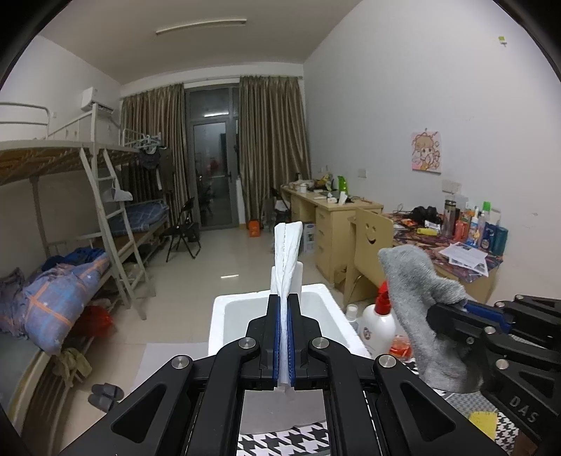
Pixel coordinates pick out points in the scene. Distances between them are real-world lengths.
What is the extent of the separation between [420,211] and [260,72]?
11.503 ft

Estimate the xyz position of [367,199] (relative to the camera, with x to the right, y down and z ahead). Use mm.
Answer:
(886, -465, 2082)

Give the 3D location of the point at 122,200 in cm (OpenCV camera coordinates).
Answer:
(-132.8, -36.2, 141.1)

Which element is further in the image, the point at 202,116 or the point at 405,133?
the point at 202,116

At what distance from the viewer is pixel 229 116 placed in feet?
10.49

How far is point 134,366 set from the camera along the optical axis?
3.326 ft

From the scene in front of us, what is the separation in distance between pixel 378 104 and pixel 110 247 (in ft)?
8.41

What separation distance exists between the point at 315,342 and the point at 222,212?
12.696ft

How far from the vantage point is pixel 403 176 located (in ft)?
4.96

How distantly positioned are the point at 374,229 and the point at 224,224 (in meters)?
3.14

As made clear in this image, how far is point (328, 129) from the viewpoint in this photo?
2661 mm

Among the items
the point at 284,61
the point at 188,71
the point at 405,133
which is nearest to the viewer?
the point at 405,133

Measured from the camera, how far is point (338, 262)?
1.90 metres

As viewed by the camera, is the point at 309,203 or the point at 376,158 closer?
the point at 376,158

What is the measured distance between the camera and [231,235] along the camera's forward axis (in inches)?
137.51

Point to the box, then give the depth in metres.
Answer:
[240, 319], 0.319 metres

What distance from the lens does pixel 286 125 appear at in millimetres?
3303

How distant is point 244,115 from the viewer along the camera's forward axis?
310.1 centimetres
